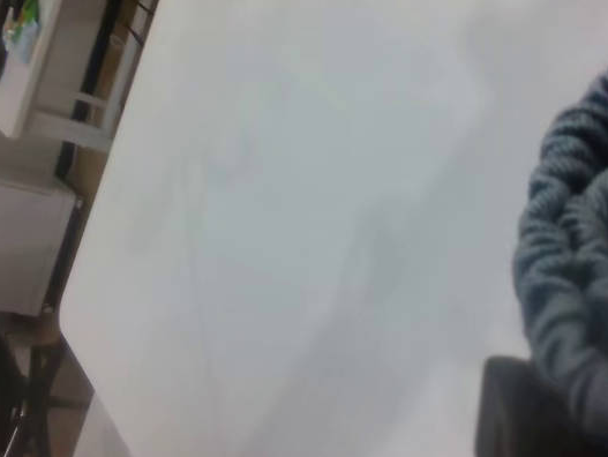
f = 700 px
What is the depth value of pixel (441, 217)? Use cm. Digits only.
35.2

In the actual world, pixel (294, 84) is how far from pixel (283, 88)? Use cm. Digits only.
1.2

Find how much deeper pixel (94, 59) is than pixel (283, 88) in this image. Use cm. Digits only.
300.6

